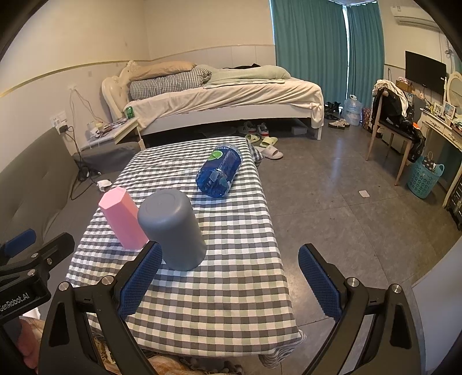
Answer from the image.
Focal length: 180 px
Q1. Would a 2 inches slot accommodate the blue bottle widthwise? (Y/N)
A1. N

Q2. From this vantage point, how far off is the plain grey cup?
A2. 7.3 inches

